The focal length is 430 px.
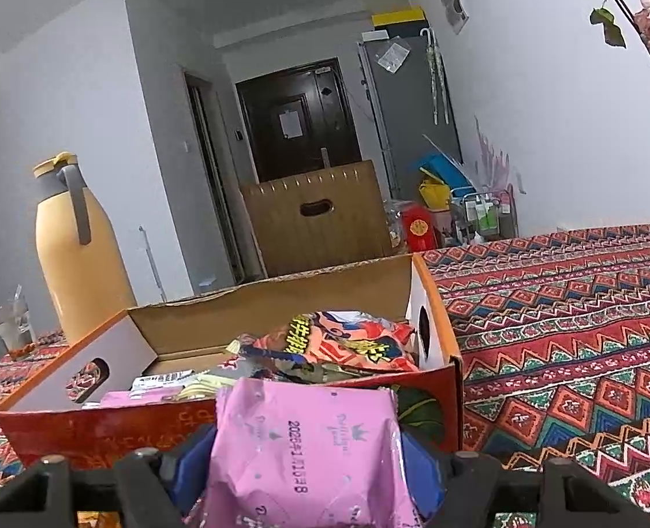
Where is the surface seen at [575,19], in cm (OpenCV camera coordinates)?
(67.6, -70.0, 88.7)

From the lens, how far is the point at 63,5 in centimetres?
229.4

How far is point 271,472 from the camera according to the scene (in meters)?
0.103

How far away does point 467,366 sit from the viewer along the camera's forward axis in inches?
12.27

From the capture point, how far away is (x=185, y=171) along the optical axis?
3.040 meters

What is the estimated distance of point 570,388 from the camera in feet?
0.811

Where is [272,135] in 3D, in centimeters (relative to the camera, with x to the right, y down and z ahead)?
(-57.9, -146.3, 470.3)

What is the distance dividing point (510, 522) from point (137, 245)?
117.48 inches

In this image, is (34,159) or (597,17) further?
(34,159)

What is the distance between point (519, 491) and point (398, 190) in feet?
9.791

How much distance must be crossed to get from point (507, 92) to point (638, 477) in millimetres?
1814

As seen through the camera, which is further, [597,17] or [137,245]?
[137,245]

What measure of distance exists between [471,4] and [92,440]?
7.104 ft

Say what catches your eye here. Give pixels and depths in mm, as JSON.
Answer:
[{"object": "pink snack packet", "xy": [306, 435], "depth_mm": 112}]

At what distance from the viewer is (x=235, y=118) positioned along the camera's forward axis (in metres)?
4.435

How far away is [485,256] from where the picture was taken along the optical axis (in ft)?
1.948

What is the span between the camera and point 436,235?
1959 millimetres

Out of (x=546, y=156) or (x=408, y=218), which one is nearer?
(x=546, y=156)
